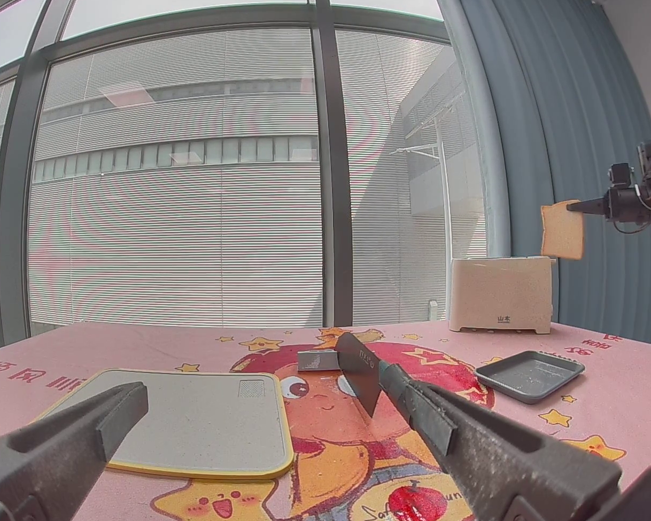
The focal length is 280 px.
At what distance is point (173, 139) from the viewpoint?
0.910 meters

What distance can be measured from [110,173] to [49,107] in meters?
0.557

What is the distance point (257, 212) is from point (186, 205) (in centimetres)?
27.0

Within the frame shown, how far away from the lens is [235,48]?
0.952m

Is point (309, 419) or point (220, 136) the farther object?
point (220, 136)

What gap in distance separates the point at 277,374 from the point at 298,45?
1245 millimetres

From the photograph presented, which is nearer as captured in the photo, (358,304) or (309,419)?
(309,419)

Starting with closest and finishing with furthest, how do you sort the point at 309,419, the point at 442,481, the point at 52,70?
1. the point at 442,481
2. the point at 309,419
3. the point at 52,70

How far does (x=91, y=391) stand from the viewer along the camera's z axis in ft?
0.807

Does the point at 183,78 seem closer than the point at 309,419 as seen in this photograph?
No

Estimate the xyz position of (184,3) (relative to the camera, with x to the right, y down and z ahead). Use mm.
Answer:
(-621, -1275, 934)

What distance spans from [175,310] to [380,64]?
51.84 inches

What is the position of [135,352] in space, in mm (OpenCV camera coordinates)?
(-312, 161, 388)

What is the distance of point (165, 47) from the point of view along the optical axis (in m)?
0.893

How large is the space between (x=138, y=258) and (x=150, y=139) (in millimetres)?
475

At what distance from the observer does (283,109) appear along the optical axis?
991 millimetres

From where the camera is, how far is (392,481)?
174 mm

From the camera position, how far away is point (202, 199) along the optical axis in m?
0.937

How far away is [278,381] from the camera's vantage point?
33.0cm

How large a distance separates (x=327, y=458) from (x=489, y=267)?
1.694ft

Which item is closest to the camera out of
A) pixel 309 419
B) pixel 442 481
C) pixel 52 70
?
pixel 442 481

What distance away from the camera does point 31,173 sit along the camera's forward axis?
77.3cm

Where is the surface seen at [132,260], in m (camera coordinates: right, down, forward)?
(-0.715, 0.004, 0.887)
